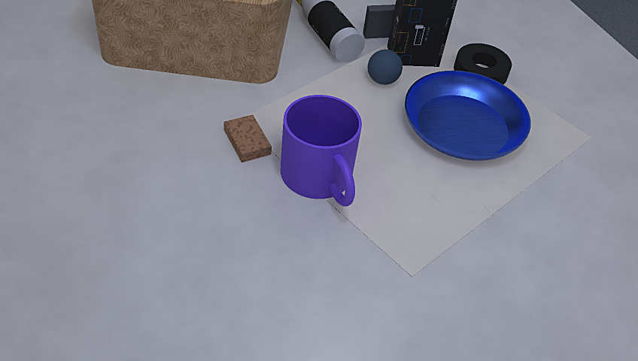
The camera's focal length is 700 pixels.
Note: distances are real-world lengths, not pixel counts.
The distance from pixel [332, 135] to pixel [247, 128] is 9.5 cm.
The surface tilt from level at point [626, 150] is 0°.
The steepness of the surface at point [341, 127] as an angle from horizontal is 90°.
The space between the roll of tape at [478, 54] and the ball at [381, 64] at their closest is 7.8 cm.
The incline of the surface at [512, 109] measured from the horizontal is 51°.
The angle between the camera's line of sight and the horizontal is 47°.
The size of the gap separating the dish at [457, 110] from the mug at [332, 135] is 8.1 cm.
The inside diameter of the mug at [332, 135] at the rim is 7.3 cm.
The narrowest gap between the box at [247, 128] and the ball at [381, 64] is 16.0 cm.
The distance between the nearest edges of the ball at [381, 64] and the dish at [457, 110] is 2.4 cm.
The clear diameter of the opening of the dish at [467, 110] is 14.2 cm.
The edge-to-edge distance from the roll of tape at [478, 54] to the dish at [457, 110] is 0.7 cm.
